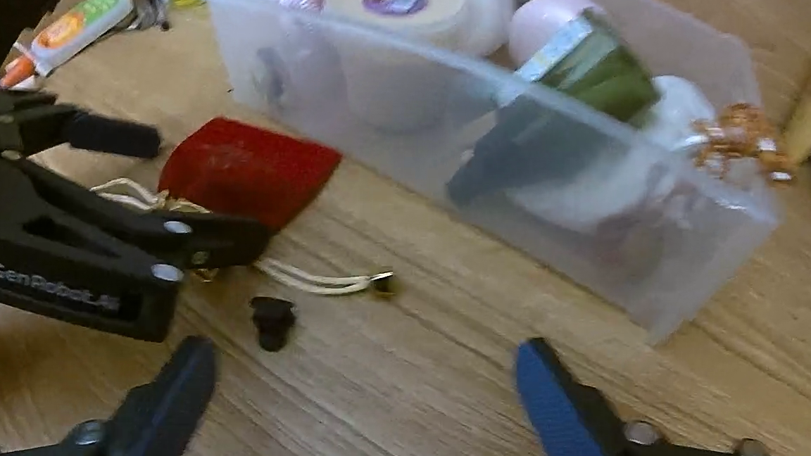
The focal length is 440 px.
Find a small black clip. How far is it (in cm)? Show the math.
Location: (274, 317)
Opposite edges: (272, 298), (272, 351)
Apparent size = 351 − 298 = 53 px
Physical size ≈ 1.9 cm
Distance from the camera = focal length × physical size / apparent size = 440 × 1.9 / 53 = 15.8 cm
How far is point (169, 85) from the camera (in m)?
0.262
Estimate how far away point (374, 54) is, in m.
0.155
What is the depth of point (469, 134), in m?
0.156
